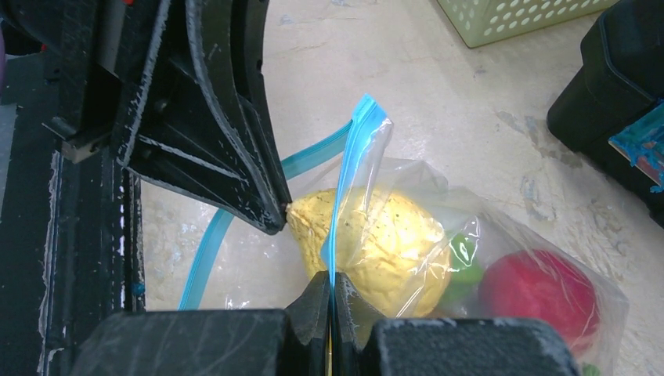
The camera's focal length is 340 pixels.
### From the spot at (273, 263), how far is the spot at (11, 197)? I need it in meters.
0.262 m

### What distance is the spot at (422, 291) from the camera at? I need it in meters.
0.151 m

### Find the depth of the spot at (273, 263). I need it in meters.
0.296 m

### How far does the spot at (266, 274) lie from the point of view of this shot? I need it in meters.
0.293 m

### how far away is the spot at (11, 197) from the camera in this shot
I need it in meters.
0.320 m

### how far away is the spot at (341, 111) from the camera in this shot
I need it in meters.
0.354 m

